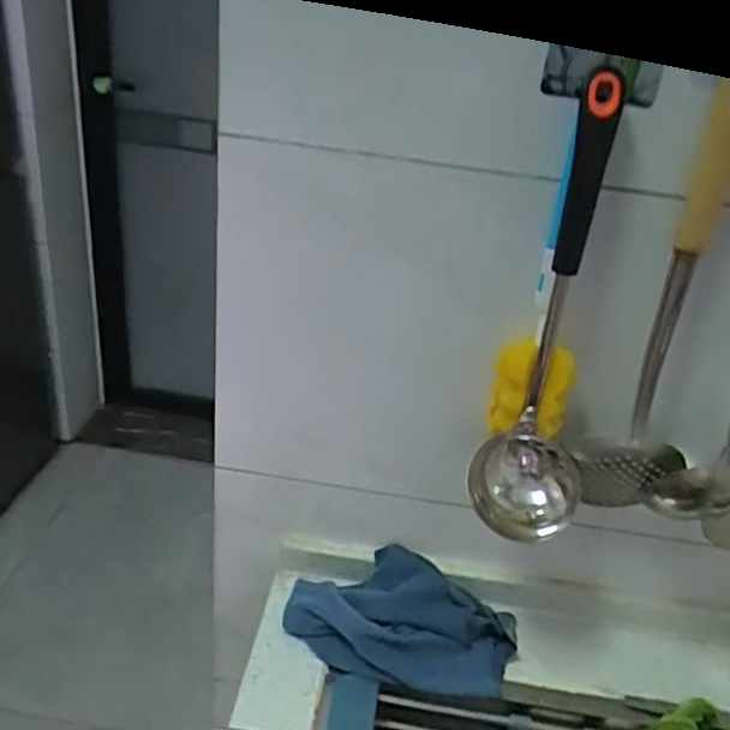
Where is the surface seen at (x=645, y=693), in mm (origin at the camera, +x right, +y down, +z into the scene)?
(252, 295, 666)

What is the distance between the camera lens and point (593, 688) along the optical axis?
64.9 cm

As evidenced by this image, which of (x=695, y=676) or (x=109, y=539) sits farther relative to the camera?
(x=109, y=539)

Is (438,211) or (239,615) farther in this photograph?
(239,615)

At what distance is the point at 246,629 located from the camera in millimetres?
786

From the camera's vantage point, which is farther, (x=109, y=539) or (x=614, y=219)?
(x=109, y=539)

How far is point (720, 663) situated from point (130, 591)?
4.449 ft

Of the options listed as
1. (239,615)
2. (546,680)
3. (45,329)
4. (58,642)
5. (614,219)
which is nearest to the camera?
(614,219)

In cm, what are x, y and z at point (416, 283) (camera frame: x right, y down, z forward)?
(5.5, -8.8, 80.2)

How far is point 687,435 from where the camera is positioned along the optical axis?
2.070 ft

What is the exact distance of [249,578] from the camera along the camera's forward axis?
0.77m

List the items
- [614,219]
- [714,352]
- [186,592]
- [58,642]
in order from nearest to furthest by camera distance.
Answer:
[614,219] → [714,352] → [58,642] → [186,592]

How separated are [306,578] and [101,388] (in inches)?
63.60

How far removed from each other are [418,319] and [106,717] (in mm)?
1071

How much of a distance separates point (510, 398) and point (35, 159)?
1.34 m

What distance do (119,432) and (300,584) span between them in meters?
1.69

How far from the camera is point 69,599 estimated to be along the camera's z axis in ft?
5.34

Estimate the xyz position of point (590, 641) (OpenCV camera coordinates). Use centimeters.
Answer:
(21.0, 25.8, 69.1)

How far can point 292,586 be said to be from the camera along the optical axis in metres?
0.69

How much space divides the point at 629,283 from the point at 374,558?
0.34 metres

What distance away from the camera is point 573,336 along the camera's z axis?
55.2cm

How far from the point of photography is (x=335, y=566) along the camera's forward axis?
701mm

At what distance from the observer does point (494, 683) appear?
647 mm
